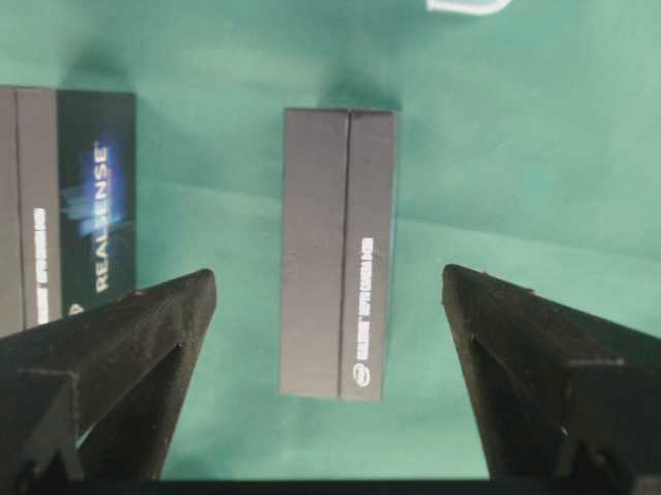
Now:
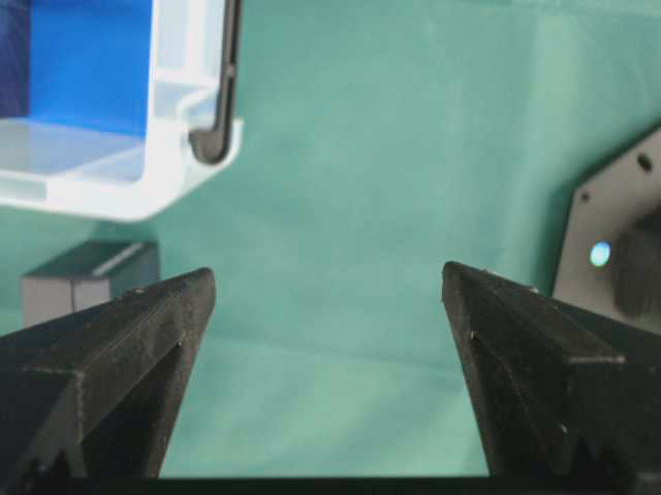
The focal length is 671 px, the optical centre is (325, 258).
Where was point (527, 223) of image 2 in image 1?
out of view
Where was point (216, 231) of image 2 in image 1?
[475, 97]
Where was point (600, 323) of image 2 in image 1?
on the gripper
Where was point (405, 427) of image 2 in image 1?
out of view
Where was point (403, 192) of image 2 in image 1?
out of view
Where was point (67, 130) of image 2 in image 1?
out of view
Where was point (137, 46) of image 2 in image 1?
out of view
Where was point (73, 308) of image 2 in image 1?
[351, 150]
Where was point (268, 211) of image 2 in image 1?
[541, 73]
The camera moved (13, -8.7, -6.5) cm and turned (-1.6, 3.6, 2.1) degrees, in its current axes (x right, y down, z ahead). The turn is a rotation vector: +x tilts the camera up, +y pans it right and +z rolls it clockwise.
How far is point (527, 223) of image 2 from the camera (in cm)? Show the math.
Match in image 1: out of view, so can't triangulate
Depth by eye ≈ 43.2 cm
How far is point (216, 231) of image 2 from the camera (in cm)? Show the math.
Match in image 1: (475, 97)
Lens distortion: small
Corrected for the turn = (475, 97) rotated by (1.6, -3.6, -2.1) degrees = (426, 74)
Shift in x = 426 - 216 = 210 px
Pixels from centre = 426 - 325 = 101 px
Depth = (focal length · move right - pixels from centre · move ahead) / shift = (671 · 13 - 101 · (-6.5)) / 210 = (8723 - (-656.5)) / 210 = 9379.5 / 210 = 44.7 cm
